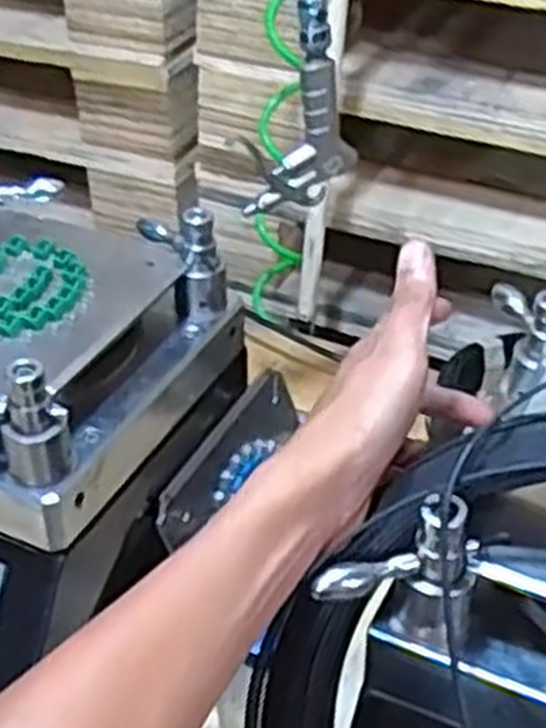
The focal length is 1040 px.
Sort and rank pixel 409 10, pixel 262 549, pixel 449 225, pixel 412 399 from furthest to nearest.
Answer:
1. pixel 409 10
2. pixel 449 225
3. pixel 412 399
4. pixel 262 549

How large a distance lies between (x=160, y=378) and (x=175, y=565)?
0.797ft

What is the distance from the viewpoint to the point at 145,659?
13.94 inches

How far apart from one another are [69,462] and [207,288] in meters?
0.165

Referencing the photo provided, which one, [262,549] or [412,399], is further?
[412,399]

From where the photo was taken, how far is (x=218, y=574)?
15.24 inches

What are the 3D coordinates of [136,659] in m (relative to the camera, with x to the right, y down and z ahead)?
(-0.047, 0.102, 0.353)

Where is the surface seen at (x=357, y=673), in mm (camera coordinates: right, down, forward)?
(40, 148, 491)

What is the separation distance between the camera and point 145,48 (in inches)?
43.72

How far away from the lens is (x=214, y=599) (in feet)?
1.252

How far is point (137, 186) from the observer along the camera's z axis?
3.962ft

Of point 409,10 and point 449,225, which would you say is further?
point 409,10

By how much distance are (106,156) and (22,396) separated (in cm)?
73.3

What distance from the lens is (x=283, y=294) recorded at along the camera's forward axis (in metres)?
1.177

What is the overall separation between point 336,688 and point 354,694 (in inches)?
0.42

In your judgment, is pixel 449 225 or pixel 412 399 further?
pixel 449 225

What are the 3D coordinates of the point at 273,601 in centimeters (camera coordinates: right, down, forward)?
(0.0, 9.4, 40.6)

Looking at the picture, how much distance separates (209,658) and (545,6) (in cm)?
70.5

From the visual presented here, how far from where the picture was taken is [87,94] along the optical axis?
3.849 ft

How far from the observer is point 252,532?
15.76 inches

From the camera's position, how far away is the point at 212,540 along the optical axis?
39.3cm

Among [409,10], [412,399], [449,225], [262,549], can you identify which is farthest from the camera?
[409,10]

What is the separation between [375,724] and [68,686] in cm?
19.8
